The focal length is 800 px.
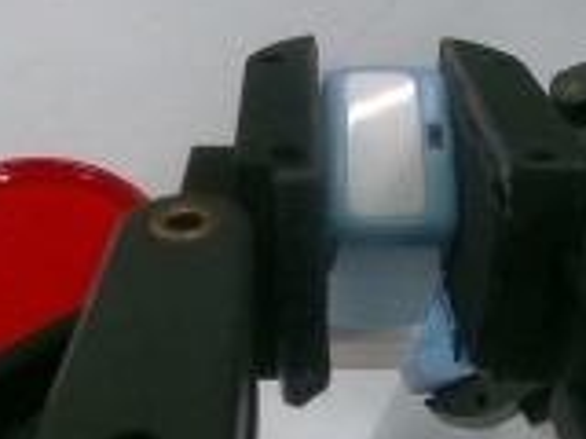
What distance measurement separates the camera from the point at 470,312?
9.2 cm

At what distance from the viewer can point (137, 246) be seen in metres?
0.075

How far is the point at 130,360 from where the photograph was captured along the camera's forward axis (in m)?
0.061

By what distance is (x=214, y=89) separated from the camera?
292mm

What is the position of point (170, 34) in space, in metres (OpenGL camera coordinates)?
(-0.047, 0.072, -0.307)

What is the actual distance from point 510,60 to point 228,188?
43 mm

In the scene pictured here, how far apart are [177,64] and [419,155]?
213 millimetres

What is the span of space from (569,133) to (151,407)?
2.18 inches

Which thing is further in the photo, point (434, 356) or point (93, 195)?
point (93, 195)

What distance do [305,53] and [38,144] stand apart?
17.7 cm

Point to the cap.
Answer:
(444, 353)

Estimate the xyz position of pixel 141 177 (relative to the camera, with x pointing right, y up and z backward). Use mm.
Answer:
(-49, 14, -261)

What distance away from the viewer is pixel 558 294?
85mm

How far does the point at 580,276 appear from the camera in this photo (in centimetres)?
7.9

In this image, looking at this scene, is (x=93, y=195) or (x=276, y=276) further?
(x=93, y=195)

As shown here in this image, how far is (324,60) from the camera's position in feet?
1.027

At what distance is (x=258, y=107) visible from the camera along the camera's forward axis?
0.095 metres

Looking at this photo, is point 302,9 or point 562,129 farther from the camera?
point 302,9
